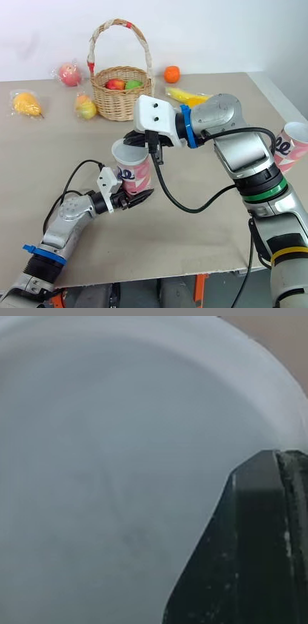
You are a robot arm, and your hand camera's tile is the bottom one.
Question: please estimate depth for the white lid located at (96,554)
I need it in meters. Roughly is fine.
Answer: 0.10 m

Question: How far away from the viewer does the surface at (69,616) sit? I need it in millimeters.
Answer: 102 mm

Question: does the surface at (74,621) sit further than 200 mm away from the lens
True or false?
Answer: false

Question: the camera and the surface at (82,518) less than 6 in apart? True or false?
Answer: true

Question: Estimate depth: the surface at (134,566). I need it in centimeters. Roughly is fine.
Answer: 11 cm

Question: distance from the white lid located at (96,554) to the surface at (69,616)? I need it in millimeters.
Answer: 11 mm

